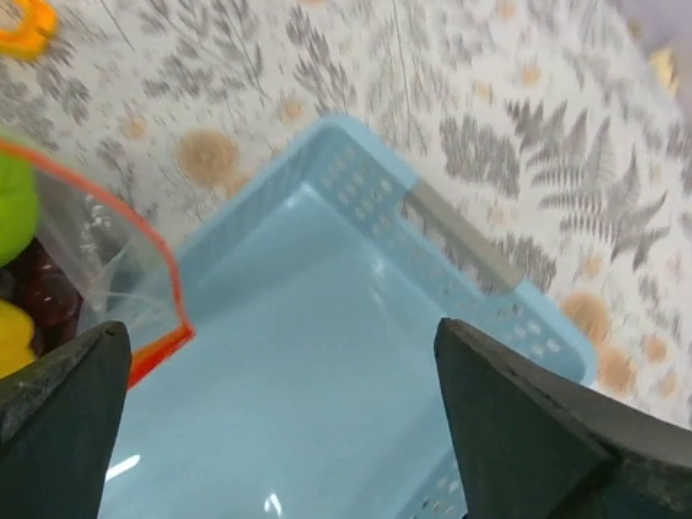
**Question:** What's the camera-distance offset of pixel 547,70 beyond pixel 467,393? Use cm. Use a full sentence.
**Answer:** The camera's distance to pixel 547,70 is greater than its distance to pixel 467,393 by 38.1 centimeters.

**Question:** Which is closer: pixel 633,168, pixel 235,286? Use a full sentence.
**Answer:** Between pixel 633,168 and pixel 235,286, the one more in the foreground is pixel 235,286.

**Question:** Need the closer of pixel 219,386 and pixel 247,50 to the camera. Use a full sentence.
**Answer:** Of pixel 219,386 and pixel 247,50, nearest the camera position is pixel 219,386.

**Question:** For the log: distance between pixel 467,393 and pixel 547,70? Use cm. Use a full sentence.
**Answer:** The distance separating pixel 467,393 and pixel 547,70 is roughly 44.1 centimeters.

